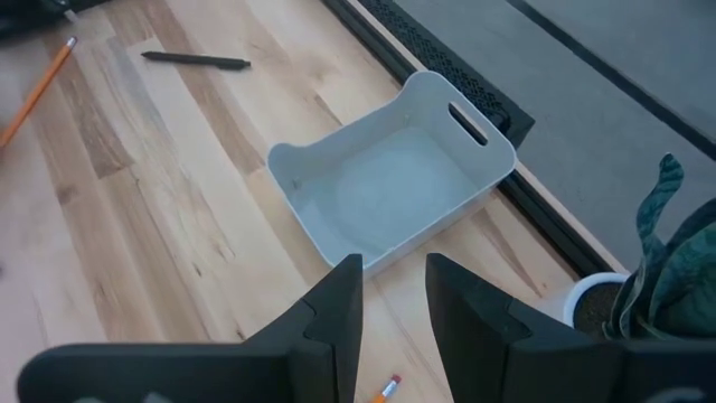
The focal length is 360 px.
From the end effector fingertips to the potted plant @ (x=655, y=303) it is 7.9 inches.
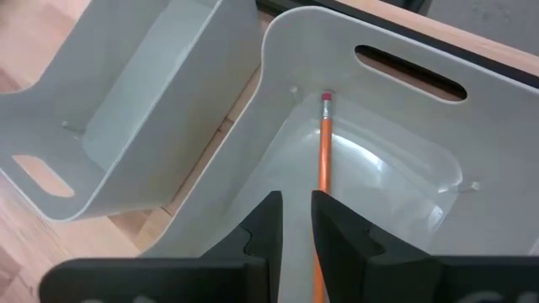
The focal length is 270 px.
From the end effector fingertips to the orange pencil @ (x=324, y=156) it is 3.4 inches.
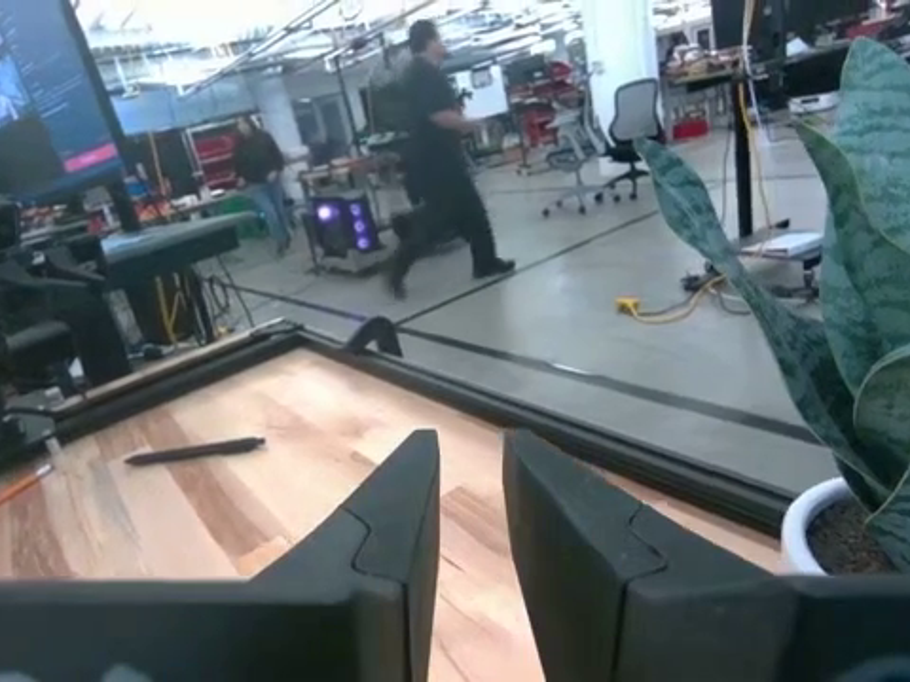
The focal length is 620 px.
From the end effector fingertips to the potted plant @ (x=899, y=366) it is 5.6 inches.
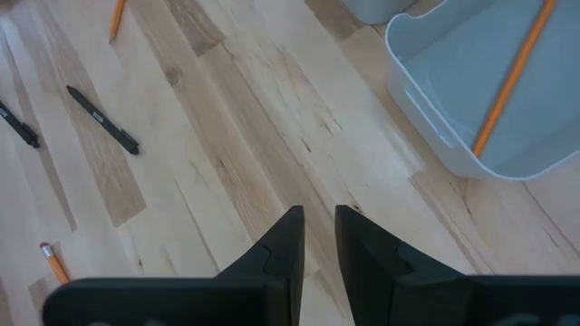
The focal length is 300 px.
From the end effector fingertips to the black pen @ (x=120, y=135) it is 12.2 inches.
